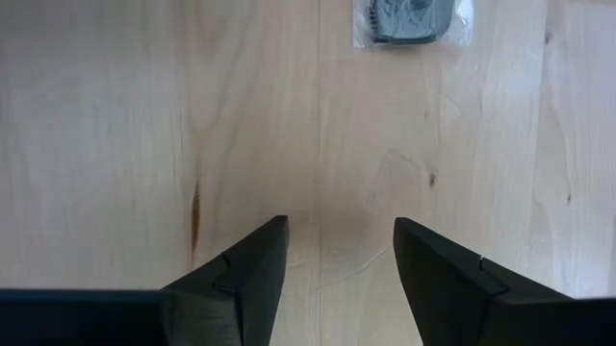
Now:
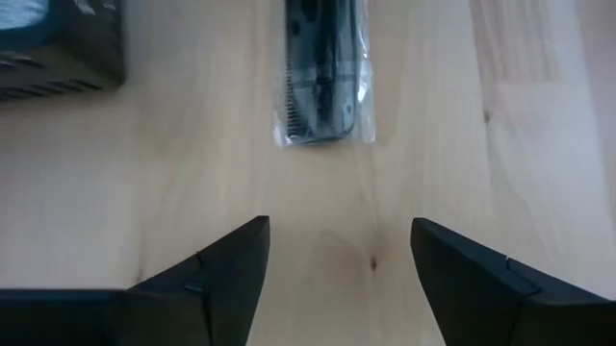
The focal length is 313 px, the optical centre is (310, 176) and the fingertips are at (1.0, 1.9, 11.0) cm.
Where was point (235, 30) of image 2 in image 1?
out of view
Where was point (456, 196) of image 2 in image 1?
[508, 121]
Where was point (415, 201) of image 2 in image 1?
[473, 123]
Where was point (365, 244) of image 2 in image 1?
[426, 163]
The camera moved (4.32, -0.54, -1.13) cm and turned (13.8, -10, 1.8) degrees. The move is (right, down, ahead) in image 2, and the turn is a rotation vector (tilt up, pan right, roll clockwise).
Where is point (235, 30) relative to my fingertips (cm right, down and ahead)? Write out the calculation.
Same point in image 1: out of view, so can't triangulate
Estimated depth ≈ 12.7 cm
Right of the camera = (x - centre x) · depth / focal length = (235 - 310) · 12.7 / 313 = -3.0 cm
Down from the camera = (y - centre y) · depth / focal length = (30 - 176) · 12.7 / 313 = -5.9 cm
From the fingertips = (right, down, depth) - fingertips = (-3.0, -5.9, 12.7) - (1.0, 1.9, 11.0) = (-4.0, -7.8, 1.7) cm
Between the fingers? no
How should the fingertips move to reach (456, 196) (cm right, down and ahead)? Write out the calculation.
Same point in image 1: (508, 121)
Lens distortion: small
Without the rotation = (508, 121) rotated by (-13.8, 10, -1.8) degrees = (590, 187)
Shift in x = 590 - 456 = 134 px
Pixels from centre = 590 - 310 = 280 px
Depth = (focal length · move right - pixels from centre · move ahead) / shift = (313 · 4.32 - 280 · (-1.13)) / 134 = (1352.16 - (-316.4)) / 134 = 1668.56 / 134 = 12.5 cm
Right of the camera = (x - centre x) · depth / focal length = (456 - 310) · 12.5 / 313 = 5.8 cm
Down from the camera = (y - centre y) · depth / focal length = (196 - 176) · 12.5 / 313 = 0.8 cm
From the fingertips = (right, down, depth) - fingertips = (5.8, 0.8, 12.5) - (1.0, 1.9, 11.0) = (4.8, -1.1, 1.5) cm
Between the fingers? no
